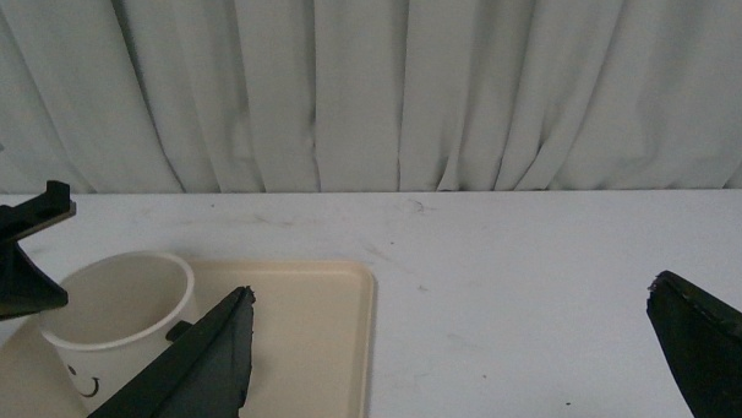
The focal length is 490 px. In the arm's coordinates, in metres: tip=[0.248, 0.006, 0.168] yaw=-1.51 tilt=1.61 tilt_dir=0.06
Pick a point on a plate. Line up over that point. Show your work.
Plate: pixel (318, 346)
Spot straight below the gripper: below the image
Gap right in the image ≈ -0.076 m
Gap up in the image ≈ 0.225 m
Image right, in the arm's axes = (cos(yaw), sin(yaw)) = (cos(-1.51), sin(-1.51)) = (0.061, -0.998)
Image up, in the arm's axes = (-sin(yaw), cos(yaw)) = (0.998, 0.061)
Move = gap right * image right + gap up * image up = -0.076 * (0.061, -0.998) + 0.225 * (0.998, 0.061) = (0.220, 0.090) m
New position = tip + move = (0.248, 0.006) + (0.220, 0.090) = (0.468, 0.096) m
Distance to move = sqrt(0.220^2 + 0.090^2) = 0.238 m
Lined up before the move (within 0.02 m)? 0.238 >= 0.02, so no
